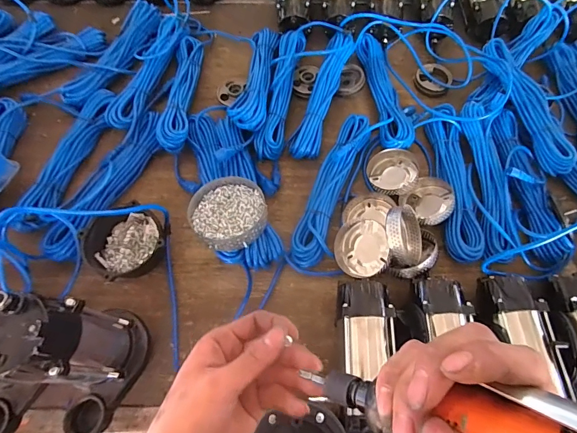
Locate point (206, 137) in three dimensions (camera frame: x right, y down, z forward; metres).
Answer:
(-0.170, -0.171, 0.796)

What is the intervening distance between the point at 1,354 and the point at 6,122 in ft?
2.12

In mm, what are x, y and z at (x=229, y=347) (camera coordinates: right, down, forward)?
(-46, 107, 315)

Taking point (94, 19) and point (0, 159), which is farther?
point (94, 19)

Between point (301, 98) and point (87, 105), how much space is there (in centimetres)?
48.1

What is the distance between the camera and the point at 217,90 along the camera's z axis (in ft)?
2.90

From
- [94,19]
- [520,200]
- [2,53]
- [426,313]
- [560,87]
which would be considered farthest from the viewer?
[94,19]

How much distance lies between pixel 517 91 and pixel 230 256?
0.71 metres

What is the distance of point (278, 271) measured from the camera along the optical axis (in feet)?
2.26

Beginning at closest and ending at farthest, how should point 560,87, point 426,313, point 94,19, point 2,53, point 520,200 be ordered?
point 426,313
point 520,200
point 560,87
point 2,53
point 94,19

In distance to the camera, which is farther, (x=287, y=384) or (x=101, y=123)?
(x=101, y=123)

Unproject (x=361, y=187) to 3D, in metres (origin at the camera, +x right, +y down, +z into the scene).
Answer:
(0.173, -0.068, 0.827)

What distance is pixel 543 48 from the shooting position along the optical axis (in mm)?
854

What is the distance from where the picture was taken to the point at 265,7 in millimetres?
1020

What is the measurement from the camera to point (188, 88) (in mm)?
863

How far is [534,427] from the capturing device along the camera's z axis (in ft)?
0.48

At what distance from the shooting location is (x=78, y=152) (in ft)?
2.71

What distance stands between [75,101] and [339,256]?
0.69 m

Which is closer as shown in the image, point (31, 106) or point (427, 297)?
point (427, 297)

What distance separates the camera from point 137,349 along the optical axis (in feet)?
2.01

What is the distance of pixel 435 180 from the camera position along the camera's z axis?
0.73 m

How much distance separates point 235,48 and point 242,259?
631 mm

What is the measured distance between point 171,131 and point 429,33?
2.263 feet
